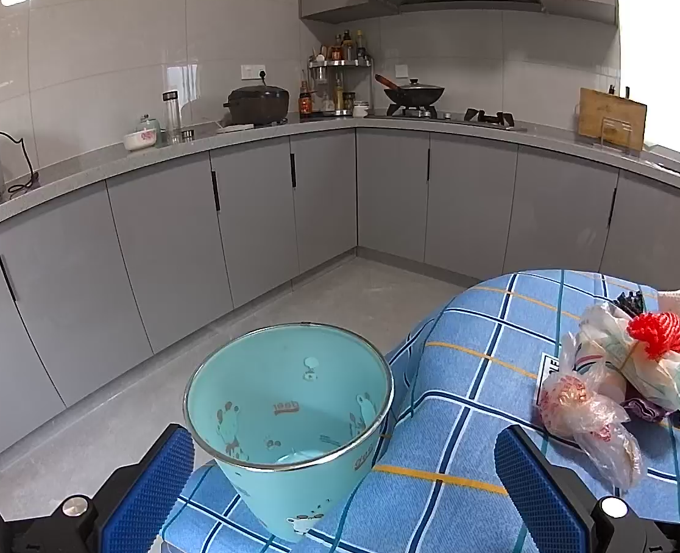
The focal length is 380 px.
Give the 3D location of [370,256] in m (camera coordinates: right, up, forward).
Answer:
(0.167, 0.109, 2.088)

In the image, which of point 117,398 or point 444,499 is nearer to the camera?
point 444,499

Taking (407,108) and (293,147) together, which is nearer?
(293,147)

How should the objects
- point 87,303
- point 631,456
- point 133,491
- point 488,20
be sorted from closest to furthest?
1. point 133,491
2. point 631,456
3. point 87,303
4. point 488,20

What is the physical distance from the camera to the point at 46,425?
0.92m

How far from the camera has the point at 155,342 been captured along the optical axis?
4.085ft

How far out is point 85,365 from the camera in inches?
40.20

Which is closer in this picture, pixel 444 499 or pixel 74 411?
pixel 444 499

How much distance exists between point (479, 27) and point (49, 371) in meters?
2.52

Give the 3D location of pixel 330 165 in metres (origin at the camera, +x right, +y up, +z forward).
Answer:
(-0.045, 0.531, 1.748)

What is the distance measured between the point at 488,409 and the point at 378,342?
115.1 cm

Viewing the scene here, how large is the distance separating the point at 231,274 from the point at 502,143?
1.23 meters

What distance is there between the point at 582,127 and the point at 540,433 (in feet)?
5.99

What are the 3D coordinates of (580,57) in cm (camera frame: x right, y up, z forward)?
(121.5, 118.6, 140.3)

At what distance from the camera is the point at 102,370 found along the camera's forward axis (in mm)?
1078

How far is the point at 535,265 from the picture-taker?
58.48 inches

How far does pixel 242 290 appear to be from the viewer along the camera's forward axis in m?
1.53

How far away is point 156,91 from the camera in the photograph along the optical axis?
148.2cm

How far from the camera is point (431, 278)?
1900 mm

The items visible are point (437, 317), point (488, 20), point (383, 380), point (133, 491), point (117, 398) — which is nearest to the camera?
point (133, 491)

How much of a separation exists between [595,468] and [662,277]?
1.40 metres

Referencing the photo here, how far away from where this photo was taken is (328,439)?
1.717 feet

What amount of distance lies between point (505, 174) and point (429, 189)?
380 mm
